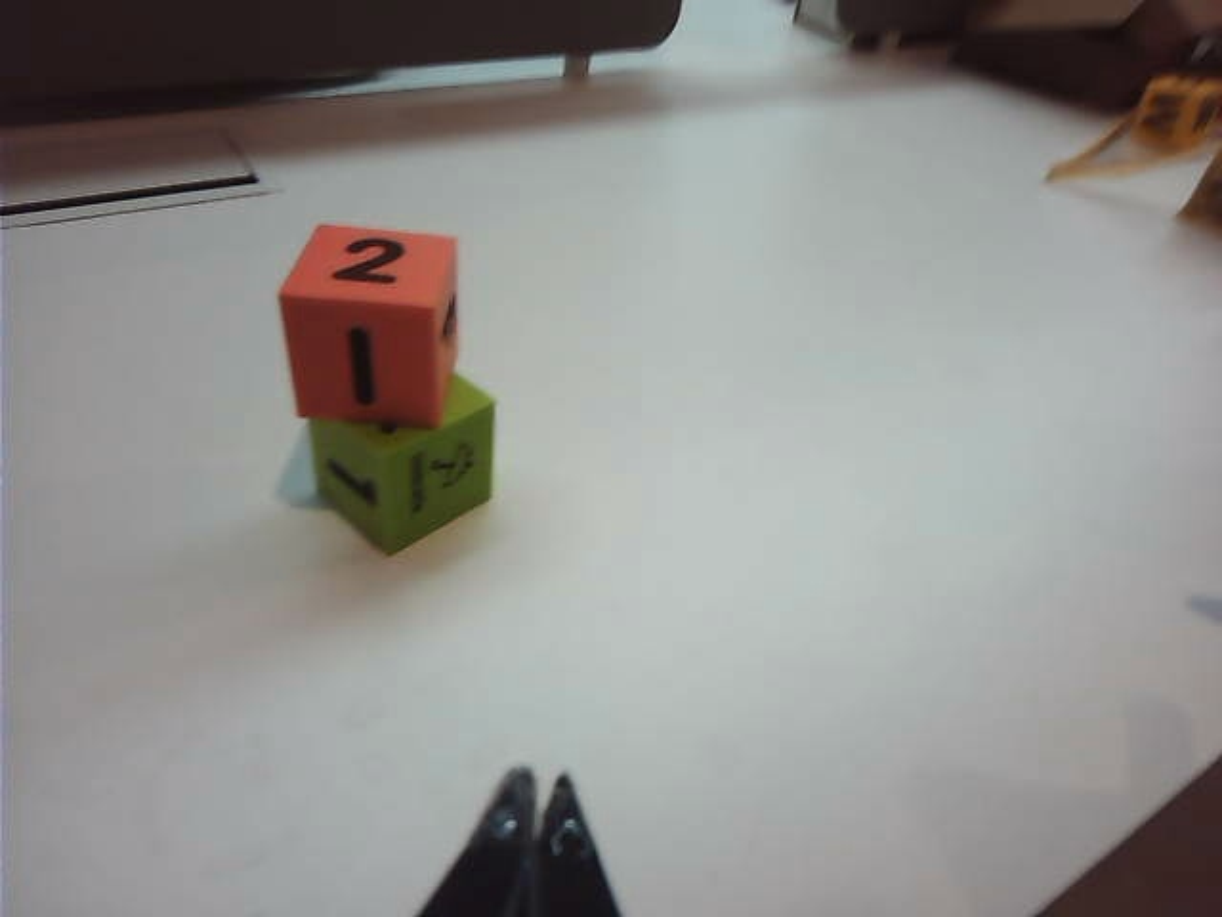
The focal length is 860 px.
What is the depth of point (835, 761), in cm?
28.7
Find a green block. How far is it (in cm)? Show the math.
Pixel: (396, 482)
Edges: (324, 494), (492, 442)
Apparent size = √((492 − 324)² + (494 − 442)²) = 176 px
Actual size ≈ 7.0 cm
Depth = focal length × actual size / apparent size = 860 × 7.0 / 176 = 34.2 cm
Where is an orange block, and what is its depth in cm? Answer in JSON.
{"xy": [367, 295], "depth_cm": 28.8}
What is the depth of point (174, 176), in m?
0.567
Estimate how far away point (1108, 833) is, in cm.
27.8
